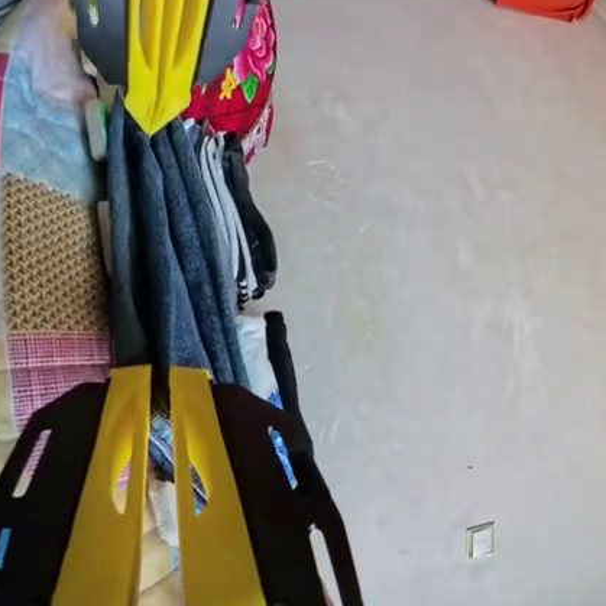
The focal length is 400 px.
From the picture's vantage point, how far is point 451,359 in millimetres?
1594

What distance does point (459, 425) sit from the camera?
1.562 metres

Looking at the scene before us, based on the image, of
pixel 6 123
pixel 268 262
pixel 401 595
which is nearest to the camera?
pixel 6 123

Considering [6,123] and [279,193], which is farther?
[279,193]

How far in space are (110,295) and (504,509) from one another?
183.3cm

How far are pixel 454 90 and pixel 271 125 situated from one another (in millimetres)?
923

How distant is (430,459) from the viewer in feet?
5.035

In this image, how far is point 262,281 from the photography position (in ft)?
3.599

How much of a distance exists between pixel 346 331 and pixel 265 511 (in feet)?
4.927

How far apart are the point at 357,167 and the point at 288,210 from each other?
13.65 inches

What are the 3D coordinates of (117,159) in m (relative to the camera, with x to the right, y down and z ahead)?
(-0.119, -0.103, 0.251)

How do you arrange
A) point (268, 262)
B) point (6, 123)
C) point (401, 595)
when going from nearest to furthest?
point (6, 123) < point (268, 262) < point (401, 595)

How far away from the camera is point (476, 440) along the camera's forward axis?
5.117 ft

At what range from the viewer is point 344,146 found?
1655mm

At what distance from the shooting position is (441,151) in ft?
5.613

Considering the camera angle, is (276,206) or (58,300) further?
(276,206)

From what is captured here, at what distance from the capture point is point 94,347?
225 millimetres

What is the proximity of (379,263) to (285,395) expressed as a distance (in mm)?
753

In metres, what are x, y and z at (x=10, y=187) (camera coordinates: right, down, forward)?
(-0.158, -0.074, 0.184)

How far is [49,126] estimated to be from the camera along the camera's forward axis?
0.226 metres

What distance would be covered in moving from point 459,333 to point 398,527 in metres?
0.790

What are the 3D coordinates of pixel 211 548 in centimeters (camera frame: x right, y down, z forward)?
(-1.4, 4.4, 6.2)

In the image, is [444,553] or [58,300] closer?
[58,300]
